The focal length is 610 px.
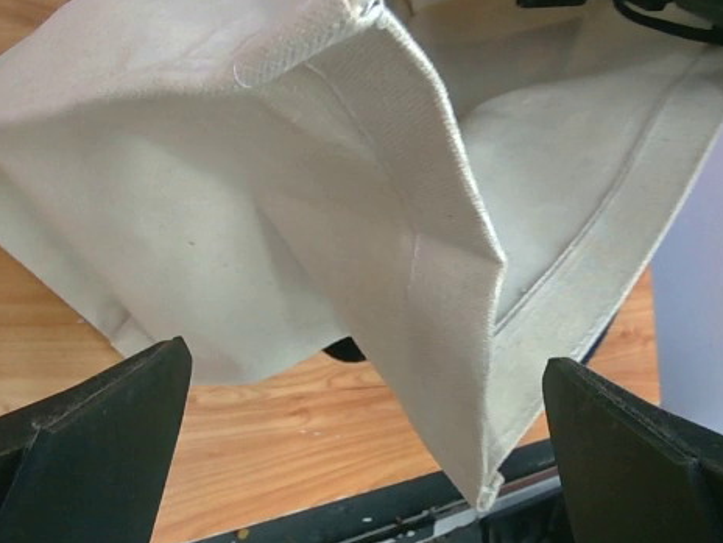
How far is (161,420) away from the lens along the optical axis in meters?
0.130

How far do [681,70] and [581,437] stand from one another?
207 mm

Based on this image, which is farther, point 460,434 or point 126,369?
point 460,434

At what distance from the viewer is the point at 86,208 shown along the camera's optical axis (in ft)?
0.676

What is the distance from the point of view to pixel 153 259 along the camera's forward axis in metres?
0.214

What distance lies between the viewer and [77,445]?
9.3 centimetres

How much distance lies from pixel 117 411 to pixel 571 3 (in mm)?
273

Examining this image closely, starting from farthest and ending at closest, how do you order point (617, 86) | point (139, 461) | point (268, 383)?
point (268, 383), point (617, 86), point (139, 461)

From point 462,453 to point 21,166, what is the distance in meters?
0.167

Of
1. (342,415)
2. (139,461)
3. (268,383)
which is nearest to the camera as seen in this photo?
(139,461)

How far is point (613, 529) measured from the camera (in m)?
0.105

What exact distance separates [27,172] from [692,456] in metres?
0.206

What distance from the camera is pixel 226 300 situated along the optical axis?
0.222m

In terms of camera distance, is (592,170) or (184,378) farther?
(592,170)

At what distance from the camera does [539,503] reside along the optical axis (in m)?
0.502

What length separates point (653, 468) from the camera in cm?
9.1

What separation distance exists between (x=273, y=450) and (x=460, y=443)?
21.0cm

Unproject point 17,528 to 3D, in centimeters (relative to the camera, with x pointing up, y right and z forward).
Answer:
(-3.3, -4.5, 7.8)

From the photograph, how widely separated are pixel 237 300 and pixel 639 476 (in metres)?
0.158

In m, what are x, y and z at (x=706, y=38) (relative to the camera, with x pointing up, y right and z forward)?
(0.096, 0.142, 0.249)

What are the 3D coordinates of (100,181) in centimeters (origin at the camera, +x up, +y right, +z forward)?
(2.9, -8.4, 19.6)

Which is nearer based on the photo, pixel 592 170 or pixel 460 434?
pixel 460 434

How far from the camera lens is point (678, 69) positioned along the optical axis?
26.3 centimetres
